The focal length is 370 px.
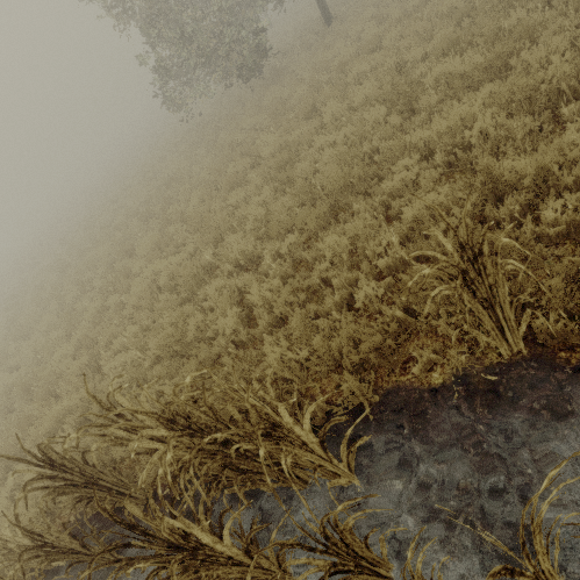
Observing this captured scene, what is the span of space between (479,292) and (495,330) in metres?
0.54

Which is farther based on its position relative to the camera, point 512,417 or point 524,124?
point 524,124

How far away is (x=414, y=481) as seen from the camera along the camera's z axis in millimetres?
3429

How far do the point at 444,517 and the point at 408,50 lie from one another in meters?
9.92

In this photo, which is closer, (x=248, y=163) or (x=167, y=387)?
(x=167, y=387)

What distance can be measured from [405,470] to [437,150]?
4.61 metres

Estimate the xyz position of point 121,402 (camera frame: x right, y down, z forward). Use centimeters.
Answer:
(-178, 118, 379)

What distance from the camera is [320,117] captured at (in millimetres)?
9514

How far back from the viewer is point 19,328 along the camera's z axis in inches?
526

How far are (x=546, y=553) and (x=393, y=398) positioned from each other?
1902 mm

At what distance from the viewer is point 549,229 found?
4.08 meters

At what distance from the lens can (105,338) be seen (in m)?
8.16

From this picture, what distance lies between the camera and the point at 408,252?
16.1 feet

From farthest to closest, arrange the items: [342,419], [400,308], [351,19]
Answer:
1. [351,19]
2. [400,308]
3. [342,419]

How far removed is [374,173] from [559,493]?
17.2 feet

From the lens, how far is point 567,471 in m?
2.94

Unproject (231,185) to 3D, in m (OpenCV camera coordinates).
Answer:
(-1.70, -3.00, 10.55)

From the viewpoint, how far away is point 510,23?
6942 mm

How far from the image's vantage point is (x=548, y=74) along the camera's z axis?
5.24 metres

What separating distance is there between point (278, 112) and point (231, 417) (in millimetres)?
11415

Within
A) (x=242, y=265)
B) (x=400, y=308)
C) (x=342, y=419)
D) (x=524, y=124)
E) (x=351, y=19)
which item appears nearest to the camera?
(x=342, y=419)

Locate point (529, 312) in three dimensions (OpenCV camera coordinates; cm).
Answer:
(180, 17, 296)

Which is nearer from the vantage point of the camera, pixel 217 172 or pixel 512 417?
pixel 512 417
